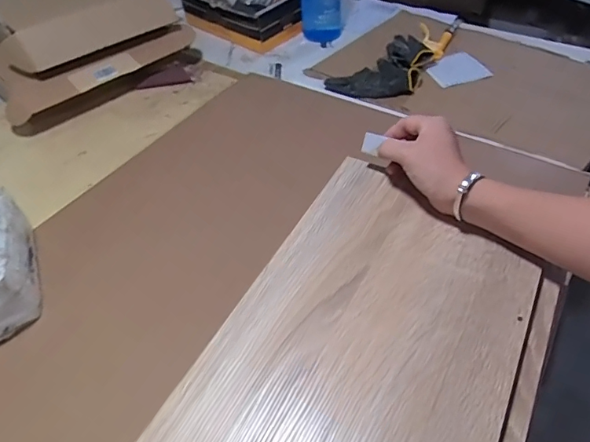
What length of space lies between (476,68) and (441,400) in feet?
3.245

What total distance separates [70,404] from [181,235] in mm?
275

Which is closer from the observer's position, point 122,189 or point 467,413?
point 467,413

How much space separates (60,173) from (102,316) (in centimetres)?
44.6

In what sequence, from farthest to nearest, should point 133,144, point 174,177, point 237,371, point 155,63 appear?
point 155,63, point 133,144, point 174,177, point 237,371

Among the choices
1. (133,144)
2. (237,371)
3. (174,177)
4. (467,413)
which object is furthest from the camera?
(133,144)

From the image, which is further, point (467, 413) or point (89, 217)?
point (89, 217)

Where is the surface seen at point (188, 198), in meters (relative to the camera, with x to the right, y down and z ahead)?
(-0.153, -0.034, 0.707)

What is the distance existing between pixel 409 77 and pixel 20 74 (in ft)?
2.725

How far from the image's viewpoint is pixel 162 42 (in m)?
1.155

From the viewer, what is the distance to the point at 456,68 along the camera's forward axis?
3.800 ft

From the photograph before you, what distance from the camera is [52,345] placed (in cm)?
70.2

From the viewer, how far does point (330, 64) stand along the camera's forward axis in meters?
1.311

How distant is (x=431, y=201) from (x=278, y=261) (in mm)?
171

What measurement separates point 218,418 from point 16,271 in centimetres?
42.8

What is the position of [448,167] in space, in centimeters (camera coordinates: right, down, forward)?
(15.2, -5.3, 46.2)

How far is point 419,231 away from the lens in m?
0.485

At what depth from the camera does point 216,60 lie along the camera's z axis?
4.140 ft

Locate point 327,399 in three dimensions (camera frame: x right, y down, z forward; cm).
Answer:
(2.5, 13.8, 37.3)

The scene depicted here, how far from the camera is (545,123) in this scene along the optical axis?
1.106 metres

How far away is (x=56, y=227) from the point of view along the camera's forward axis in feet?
2.353

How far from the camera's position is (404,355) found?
0.393 m

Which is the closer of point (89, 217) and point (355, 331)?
point (355, 331)
